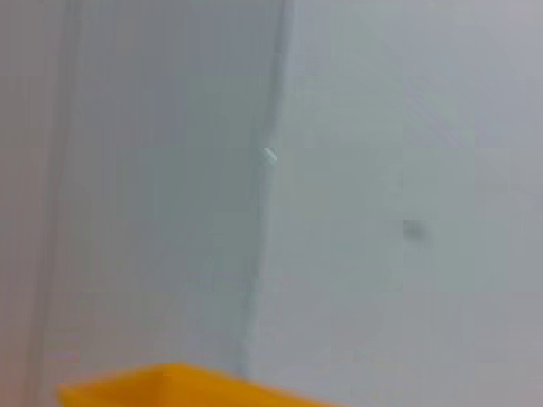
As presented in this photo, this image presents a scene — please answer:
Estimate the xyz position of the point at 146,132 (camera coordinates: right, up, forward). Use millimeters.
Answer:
(-119, 67, 646)

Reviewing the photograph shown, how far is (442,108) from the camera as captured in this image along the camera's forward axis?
849 millimetres

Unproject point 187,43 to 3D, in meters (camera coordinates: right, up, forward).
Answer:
(-0.085, 0.164, 0.696)

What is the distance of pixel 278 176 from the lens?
91.2 centimetres

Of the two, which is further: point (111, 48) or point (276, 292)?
point (276, 292)

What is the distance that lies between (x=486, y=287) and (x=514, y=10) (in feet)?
1.089

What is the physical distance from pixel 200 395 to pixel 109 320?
12.7 centimetres

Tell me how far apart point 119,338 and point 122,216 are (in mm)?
116

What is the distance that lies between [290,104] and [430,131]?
0.611 ft

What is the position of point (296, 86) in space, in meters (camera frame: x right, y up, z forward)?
(0.033, 0.155, 0.910)

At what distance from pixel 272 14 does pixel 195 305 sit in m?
0.380

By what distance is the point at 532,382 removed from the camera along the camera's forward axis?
80.4 cm

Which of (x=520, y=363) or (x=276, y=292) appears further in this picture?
(x=276, y=292)

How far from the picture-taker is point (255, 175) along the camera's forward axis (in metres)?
0.878

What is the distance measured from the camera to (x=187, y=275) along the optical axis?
747 millimetres

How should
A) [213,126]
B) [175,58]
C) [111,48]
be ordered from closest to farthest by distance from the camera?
1. [111,48]
2. [175,58]
3. [213,126]

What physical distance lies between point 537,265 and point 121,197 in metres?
0.489

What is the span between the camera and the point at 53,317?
1.822ft

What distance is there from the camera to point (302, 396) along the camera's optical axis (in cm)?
88.6

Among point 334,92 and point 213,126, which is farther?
point 334,92

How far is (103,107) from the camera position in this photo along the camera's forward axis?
58.6 centimetres

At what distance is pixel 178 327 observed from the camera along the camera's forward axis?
74.2cm

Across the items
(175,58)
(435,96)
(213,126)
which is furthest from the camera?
(435,96)
